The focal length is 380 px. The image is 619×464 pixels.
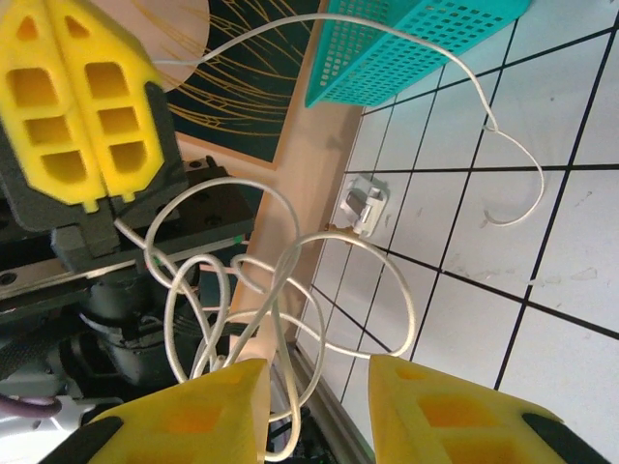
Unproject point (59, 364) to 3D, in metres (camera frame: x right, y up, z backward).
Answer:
(-0.130, -0.067, -0.197)

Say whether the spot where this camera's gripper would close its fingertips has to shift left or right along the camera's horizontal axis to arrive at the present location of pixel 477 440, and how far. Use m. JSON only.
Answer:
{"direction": "right", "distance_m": 0.023}

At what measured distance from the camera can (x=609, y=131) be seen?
248 mm

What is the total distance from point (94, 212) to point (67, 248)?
15 millimetres

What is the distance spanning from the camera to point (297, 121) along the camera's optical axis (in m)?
0.693

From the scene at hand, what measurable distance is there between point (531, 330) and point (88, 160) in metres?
0.282

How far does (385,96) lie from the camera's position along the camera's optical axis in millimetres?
546

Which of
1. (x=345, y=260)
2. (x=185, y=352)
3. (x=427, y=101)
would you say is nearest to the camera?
(x=185, y=352)

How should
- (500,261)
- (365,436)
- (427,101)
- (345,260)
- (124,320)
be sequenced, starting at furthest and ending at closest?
1. (345,260)
2. (427,101)
3. (365,436)
4. (500,261)
5. (124,320)

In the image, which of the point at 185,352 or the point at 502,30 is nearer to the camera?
the point at 185,352

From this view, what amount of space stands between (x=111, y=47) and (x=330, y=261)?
52.3 cm

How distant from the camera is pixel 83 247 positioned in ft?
0.413

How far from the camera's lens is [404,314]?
0.401m

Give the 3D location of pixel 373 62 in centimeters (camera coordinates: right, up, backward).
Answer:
(7.4, 19.9, -43.5)

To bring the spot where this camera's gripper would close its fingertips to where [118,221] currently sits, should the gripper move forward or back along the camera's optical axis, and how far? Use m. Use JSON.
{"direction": "forward", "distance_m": 0.037}

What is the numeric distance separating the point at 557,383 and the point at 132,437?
0.264 metres

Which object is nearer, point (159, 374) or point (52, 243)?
point (52, 243)

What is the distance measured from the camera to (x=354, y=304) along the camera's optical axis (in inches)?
19.94

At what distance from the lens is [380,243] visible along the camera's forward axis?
484 mm

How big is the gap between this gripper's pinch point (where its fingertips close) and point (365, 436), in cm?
37.0

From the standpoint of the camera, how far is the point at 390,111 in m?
0.550

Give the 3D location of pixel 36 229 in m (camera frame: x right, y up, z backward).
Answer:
(-0.085, 0.002, -0.117)

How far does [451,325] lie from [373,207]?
0.197 metres

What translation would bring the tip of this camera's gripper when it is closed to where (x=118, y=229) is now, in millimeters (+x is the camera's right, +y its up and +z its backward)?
(-70, 37, -42)

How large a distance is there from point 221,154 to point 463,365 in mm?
513

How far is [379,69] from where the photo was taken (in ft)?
1.488

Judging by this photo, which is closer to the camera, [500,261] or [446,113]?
[500,261]
